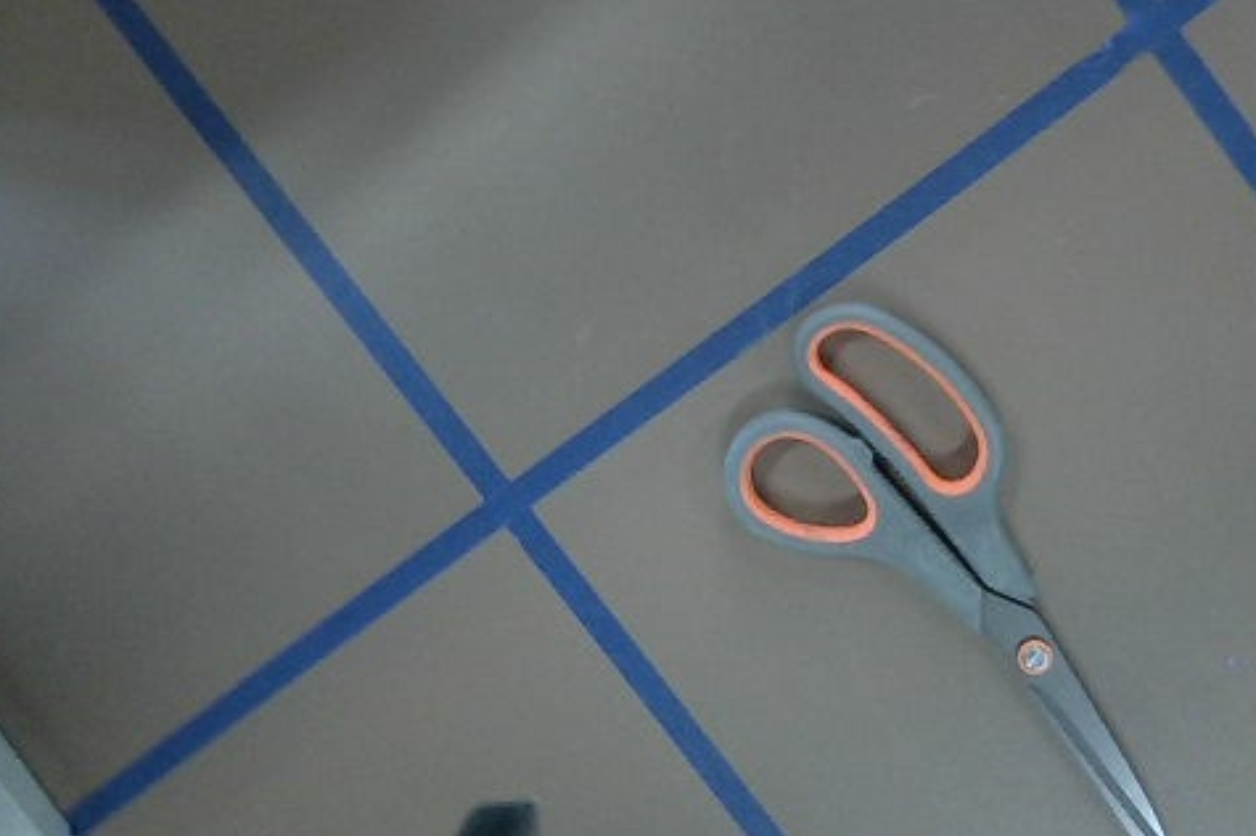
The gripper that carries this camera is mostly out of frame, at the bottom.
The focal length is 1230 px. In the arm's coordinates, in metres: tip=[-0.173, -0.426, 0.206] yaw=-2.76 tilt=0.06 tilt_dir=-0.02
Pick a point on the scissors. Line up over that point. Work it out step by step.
Scissors: at (916, 514)
Where the gripper would land: (902, 526)
Offset right in the picture ≈ 0.004 m
Offset up in the picture ≈ 0.003 m
Picture right, in the arm's axes = (cos(yaw), sin(yaw)) = (cos(-2.76), sin(-2.76)) = (-0.928, -0.372)
Picture up, in the arm's axes = (-sin(yaw), cos(yaw)) = (0.372, -0.928)
Move = offset right · picture right + offset up · picture up = 0.004 · (-0.928, -0.372) + 0.003 · (0.372, -0.928) = (-0.003, -0.004) m
Goal = tip + move = (-0.173, -0.426) + (-0.003, -0.004) = (-0.176, -0.430) m
Length of the move = √((-0.003)² + (-0.004)²) = 0.005 m
Lined up to begin with (within 0.02 m)? 0.005 < 0.02, so yes
